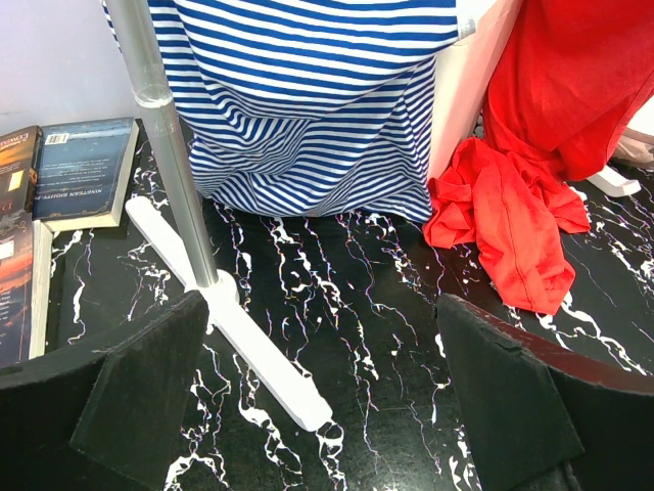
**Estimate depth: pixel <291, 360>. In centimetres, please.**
Looks like 42.2 cm.

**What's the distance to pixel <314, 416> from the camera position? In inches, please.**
14.3 in from the camera.

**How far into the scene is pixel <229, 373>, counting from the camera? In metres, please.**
Estimated at 0.410 m.

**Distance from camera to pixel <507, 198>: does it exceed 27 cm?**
yes

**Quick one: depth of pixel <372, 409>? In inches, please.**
Around 15.5 in.

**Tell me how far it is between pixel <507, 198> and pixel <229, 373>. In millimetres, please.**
Close to 396 mm.

